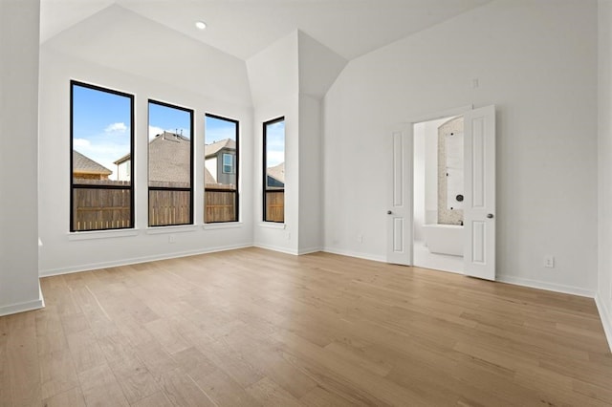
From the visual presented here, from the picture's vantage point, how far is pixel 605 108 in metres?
2.44

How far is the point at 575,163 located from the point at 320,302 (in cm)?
313

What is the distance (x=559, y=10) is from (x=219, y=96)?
16.8ft

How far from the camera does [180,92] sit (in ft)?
16.6

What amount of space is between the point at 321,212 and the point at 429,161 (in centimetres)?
329

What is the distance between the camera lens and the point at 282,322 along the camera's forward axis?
2348mm

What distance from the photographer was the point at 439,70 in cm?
404

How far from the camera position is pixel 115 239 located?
434 cm

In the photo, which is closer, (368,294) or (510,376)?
(510,376)

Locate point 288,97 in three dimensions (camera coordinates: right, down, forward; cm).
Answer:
(-34, -203, 541)

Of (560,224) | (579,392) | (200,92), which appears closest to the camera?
(579,392)

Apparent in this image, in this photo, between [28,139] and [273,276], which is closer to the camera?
[28,139]

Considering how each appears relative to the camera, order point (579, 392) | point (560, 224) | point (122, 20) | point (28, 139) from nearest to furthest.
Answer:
point (579, 392), point (28, 139), point (560, 224), point (122, 20)

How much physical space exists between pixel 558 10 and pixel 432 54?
1371 millimetres

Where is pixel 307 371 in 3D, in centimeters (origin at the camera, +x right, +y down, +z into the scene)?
(1, 99, 167)

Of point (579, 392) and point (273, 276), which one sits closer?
point (579, 392)

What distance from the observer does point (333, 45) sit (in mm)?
4719

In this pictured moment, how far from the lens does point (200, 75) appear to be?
16.6ft

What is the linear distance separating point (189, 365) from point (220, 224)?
4071 mm

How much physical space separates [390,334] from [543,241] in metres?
2.44

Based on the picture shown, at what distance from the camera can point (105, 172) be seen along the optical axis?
4355mm

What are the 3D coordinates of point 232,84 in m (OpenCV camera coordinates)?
(-1.44, -2.34, 5.52)

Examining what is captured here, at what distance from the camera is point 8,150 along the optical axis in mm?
2494
